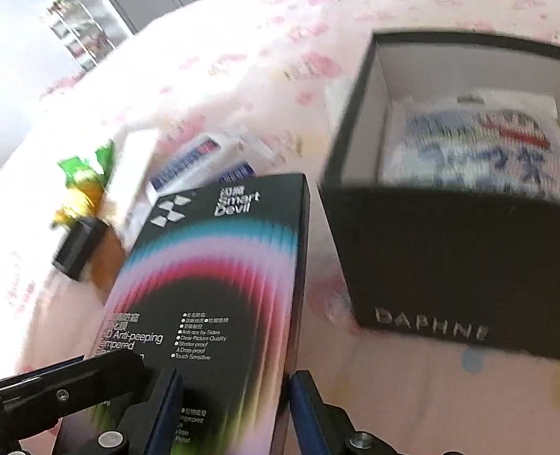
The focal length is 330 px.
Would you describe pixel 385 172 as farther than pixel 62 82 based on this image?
No

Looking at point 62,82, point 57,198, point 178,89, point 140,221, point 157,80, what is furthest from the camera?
point 62,82

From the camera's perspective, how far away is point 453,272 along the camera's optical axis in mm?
135

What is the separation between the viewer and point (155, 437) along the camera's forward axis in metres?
0.067

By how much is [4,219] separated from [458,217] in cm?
69.0

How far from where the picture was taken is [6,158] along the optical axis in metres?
1.663

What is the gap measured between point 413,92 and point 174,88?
41.8 centimetres

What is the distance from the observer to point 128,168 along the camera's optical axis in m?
0.328

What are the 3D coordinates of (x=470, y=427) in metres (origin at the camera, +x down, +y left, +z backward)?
(0.102, -0.113, -0.137)

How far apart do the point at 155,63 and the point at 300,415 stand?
0.869m

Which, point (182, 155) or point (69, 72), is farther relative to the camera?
point (69, 72)

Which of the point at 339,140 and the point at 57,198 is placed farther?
the point at 57,198

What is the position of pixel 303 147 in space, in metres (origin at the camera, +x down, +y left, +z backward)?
(-0.079, -0.024, -0.315)

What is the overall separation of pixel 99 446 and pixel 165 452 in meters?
0.021

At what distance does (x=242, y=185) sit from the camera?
193mm

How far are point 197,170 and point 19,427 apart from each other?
251 millimetres

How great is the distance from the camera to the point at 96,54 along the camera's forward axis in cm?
205.2

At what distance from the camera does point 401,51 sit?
0.879 ft

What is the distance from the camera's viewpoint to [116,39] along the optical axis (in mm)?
2281

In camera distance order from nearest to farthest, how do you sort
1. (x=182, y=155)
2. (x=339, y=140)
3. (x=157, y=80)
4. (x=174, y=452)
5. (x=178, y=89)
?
(x=174, y=452), (x=339, y=140), (x=182, y=155), (x=178, y=89), (x=157, y=80)

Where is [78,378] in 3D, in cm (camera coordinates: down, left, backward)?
(5.4, 7.6, -9.7)

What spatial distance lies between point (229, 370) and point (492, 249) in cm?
11.9

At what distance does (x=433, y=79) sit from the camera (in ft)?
0.898
